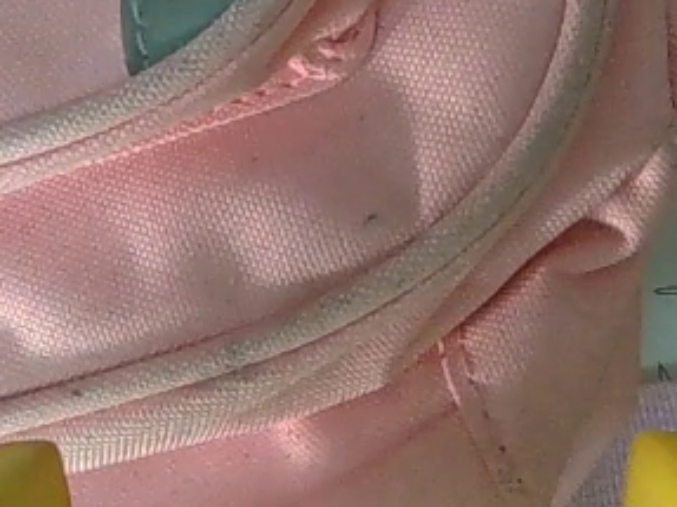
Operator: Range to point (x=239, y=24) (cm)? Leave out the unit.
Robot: 11.1
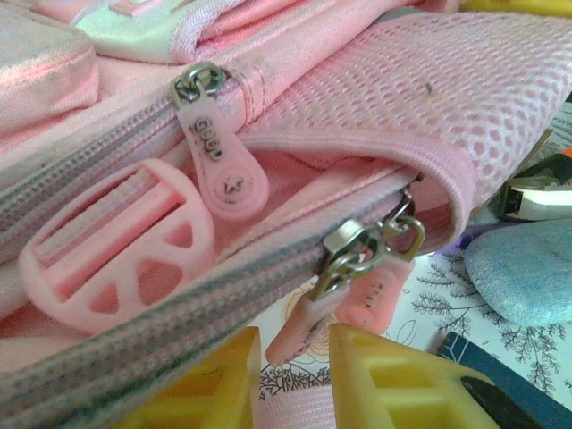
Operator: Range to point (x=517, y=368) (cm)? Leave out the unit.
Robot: 19.0
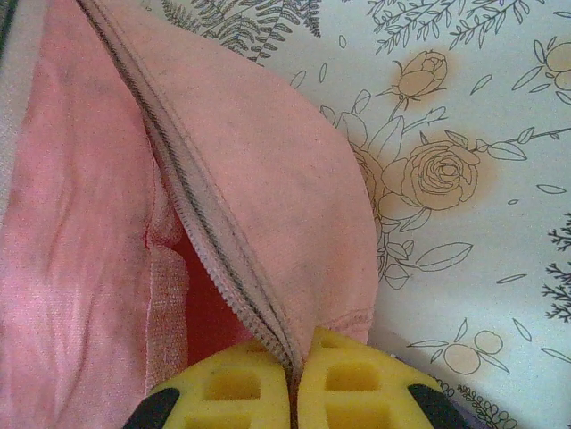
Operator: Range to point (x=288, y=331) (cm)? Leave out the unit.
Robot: 7.5
